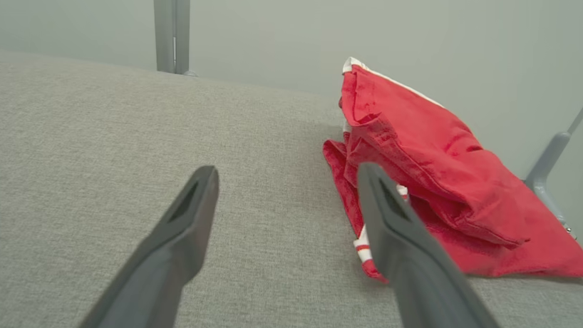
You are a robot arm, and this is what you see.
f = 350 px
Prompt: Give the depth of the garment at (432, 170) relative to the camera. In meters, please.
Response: approx. 0.24 meters

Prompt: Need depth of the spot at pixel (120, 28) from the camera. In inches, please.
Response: approx. 29 inches

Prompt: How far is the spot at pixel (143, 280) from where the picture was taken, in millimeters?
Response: approx. 68 millimeters

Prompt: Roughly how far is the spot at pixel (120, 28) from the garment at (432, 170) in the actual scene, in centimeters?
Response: approx. 74 centimeters

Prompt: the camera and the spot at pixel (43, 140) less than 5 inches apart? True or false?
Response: false

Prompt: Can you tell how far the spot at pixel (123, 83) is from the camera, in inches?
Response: approx. 16 inches

